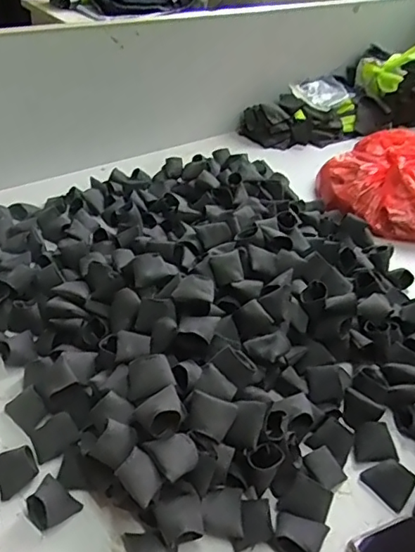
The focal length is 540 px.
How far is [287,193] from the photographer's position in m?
0.912

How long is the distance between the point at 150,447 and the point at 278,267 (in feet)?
0.956

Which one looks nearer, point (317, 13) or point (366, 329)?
point (366, 329)

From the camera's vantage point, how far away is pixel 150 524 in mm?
467

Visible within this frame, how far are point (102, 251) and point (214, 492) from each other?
1.204 feet

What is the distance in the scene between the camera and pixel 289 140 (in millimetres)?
1110

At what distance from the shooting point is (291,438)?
1.662 feet

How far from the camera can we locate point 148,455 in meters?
0.457

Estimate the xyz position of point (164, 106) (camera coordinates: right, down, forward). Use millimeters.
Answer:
(-81, -324, 1015)

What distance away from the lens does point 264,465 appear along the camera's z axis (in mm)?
503

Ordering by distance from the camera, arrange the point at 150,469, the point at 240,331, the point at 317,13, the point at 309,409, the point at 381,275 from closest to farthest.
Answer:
the point at 150,469 < the point at 309,409 < the point at 240,331 < the point at 381,275 < the point at 317,13

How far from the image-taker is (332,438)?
1.783 feet

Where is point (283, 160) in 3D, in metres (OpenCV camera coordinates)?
(0.156, -0.239, 1.110)

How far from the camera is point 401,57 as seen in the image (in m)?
1.181

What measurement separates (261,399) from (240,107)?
0.758 meters

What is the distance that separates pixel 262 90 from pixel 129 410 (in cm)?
83.6

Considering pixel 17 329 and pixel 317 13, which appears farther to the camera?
pixel 317 13

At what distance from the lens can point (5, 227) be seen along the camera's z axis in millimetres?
769

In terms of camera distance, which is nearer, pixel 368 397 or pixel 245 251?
pixel 368 397

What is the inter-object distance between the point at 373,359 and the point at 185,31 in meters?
0.670

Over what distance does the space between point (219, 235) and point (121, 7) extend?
147.9 cm

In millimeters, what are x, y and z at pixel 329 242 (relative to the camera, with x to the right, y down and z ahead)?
(177, -49, 784)

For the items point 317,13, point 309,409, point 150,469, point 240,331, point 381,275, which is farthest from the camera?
point 317,13
